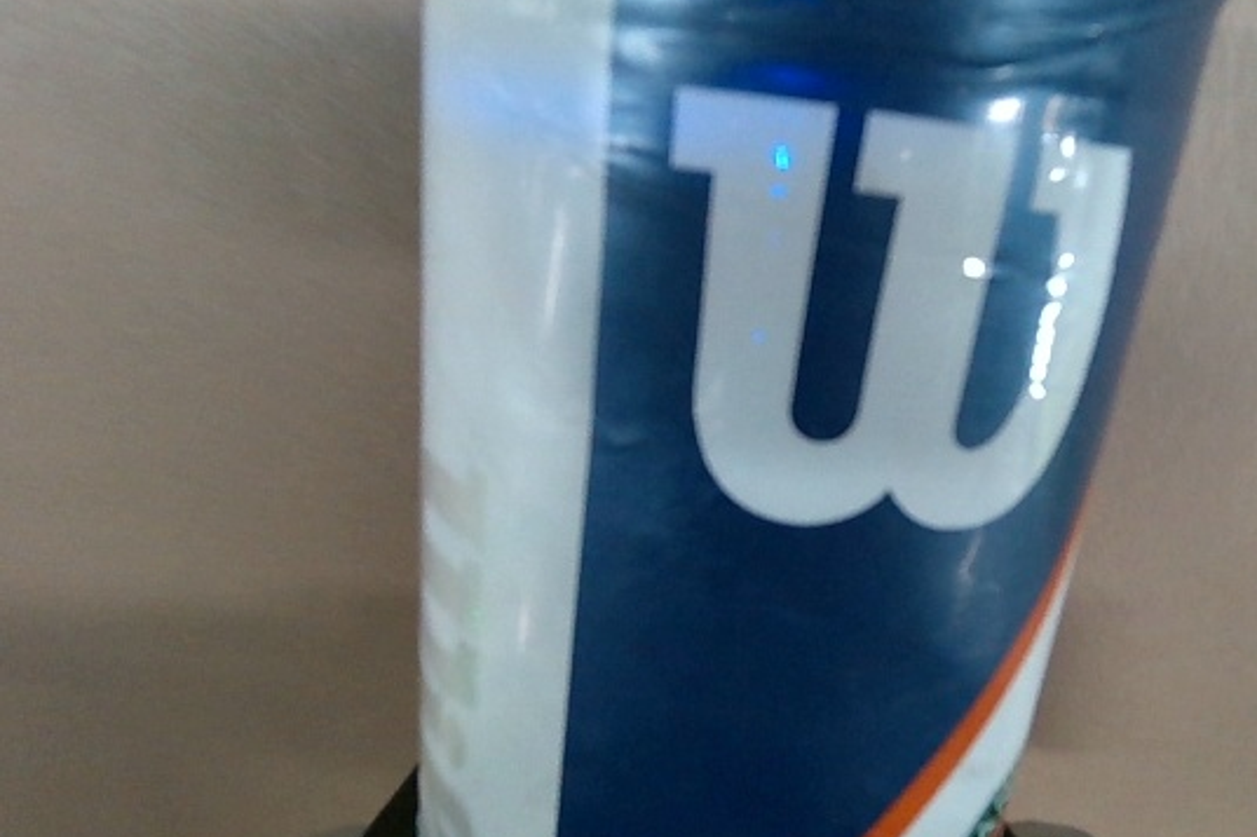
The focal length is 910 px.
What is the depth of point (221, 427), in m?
0.150
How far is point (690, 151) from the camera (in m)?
0.076
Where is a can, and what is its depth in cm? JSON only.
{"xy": [805, 139], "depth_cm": 7.7}
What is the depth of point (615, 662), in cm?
8.8
